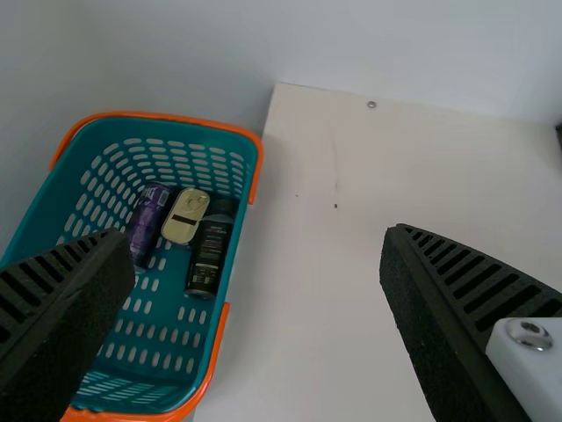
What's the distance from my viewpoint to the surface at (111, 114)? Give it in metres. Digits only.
0.491
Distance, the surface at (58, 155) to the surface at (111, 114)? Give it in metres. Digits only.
0.094
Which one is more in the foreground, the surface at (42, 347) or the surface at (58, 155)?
surface at (42, 347)
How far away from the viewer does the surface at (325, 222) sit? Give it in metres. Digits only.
0.476
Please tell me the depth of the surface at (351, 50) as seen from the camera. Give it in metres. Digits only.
0.515
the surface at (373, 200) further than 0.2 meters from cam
Yep.
